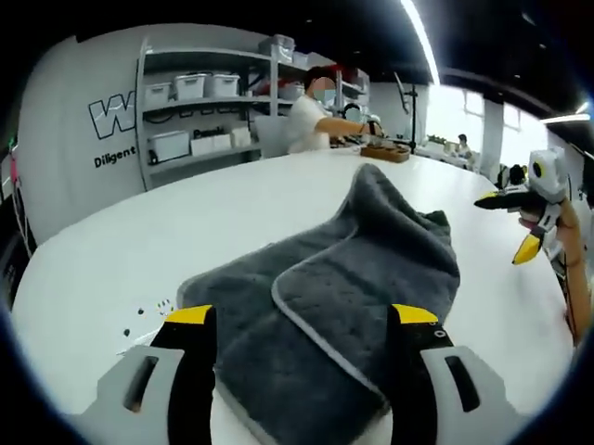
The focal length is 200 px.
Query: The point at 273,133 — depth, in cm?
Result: 136.0 cm
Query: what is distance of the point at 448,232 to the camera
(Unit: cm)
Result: 25.8 cm
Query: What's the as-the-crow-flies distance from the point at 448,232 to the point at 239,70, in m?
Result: 3.025 m
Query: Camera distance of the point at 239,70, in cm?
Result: 207.1 cm
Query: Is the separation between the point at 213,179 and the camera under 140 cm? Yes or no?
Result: Yes
